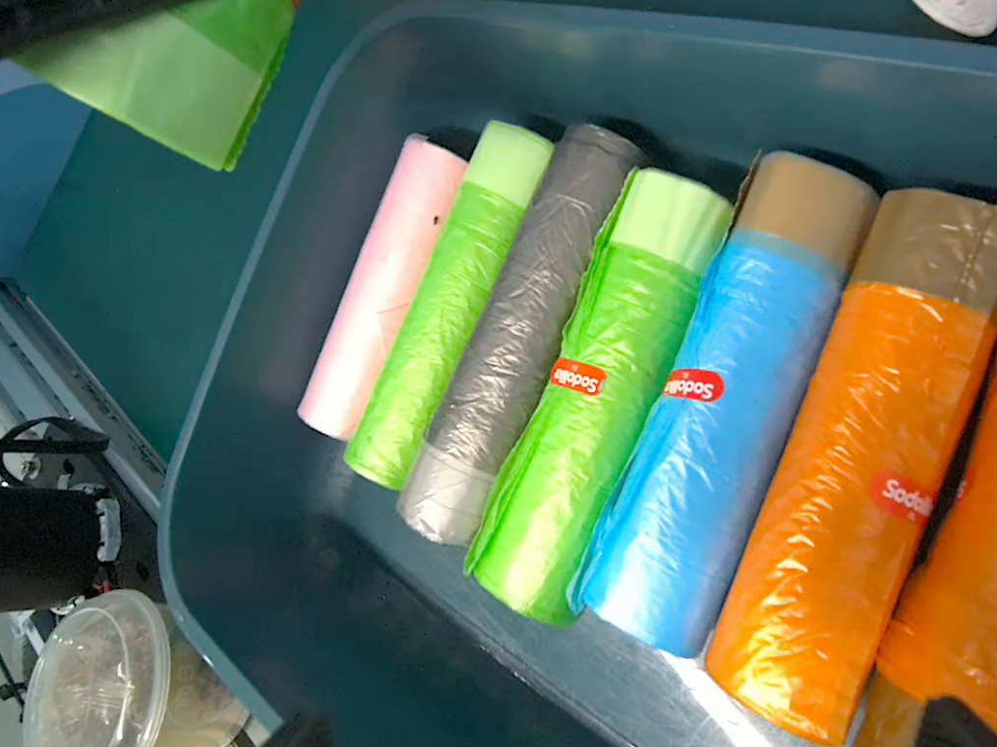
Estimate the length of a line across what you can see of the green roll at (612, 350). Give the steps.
True size: about 14.6 cm
Edges: (512, 607), (680, 179)
Size in pixels = sqrt((680 - 512)^2 + (607 - 179)^2) = 460 px
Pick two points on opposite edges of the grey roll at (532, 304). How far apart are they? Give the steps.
True size: about 15.4 cm
Edges: (427, 538), (610, 131)
Size in pixels = sqrt((610 - 427)^2 + (538 - 131)^2) = 446 px
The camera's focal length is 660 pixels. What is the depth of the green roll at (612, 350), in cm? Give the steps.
Depth = focal length * true size / size in pixels = 660 * 14.6 / 460 = 20.9 cm
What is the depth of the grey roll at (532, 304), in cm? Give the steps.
Depth = focal length * true size / size in pixels = 660 * 15.4 / 446 = 22.8 cm
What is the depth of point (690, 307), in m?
0.224
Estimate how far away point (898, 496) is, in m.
0.181
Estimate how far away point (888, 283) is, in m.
0.188
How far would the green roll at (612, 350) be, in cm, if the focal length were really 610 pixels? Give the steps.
Depth = focal length * true size / size in pixels = 610 * 14.6 / 460 = 19.4 cm
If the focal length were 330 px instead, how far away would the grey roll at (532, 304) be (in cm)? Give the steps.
Depth = focal length * true size / size in pixels = 330 * 15.4 / 446 = 11.4 cm
